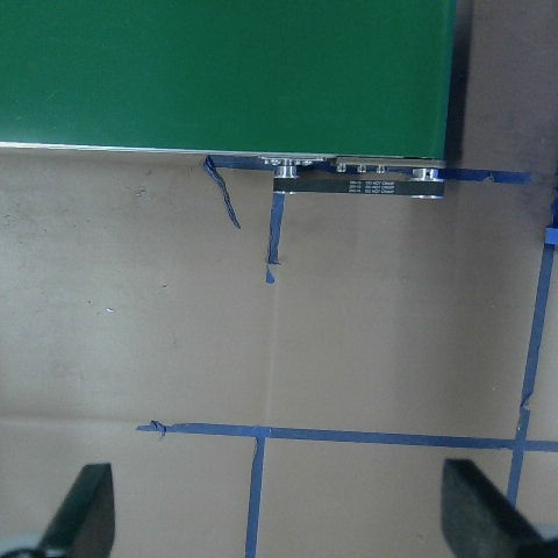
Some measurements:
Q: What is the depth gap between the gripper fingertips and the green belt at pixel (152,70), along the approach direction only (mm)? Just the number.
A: 243
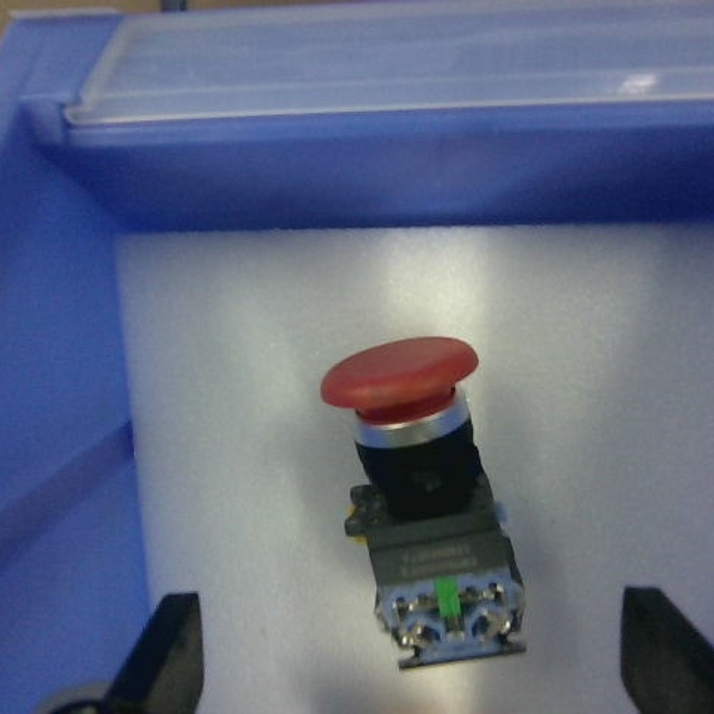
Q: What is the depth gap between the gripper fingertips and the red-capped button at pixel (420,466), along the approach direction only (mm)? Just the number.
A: 19
